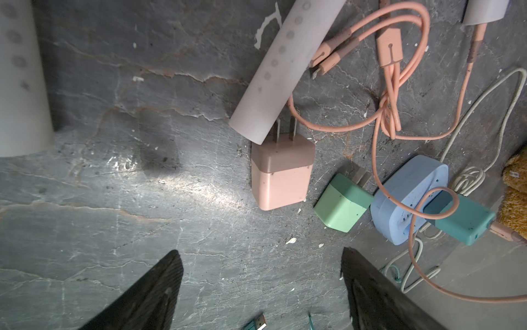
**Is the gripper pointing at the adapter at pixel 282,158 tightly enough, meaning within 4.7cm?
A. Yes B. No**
A. Yes

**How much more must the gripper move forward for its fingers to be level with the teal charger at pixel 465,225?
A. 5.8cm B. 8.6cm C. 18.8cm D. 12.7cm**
B. 8.6cm

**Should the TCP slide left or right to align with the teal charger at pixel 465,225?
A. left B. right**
B. right

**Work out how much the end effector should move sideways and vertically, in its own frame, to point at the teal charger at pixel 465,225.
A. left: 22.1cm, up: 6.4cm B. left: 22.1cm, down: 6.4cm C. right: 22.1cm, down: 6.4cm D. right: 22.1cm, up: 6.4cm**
C. right: 22.1cm, down: 6.4cm

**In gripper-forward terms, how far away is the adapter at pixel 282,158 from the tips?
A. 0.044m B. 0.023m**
A. 0.044m

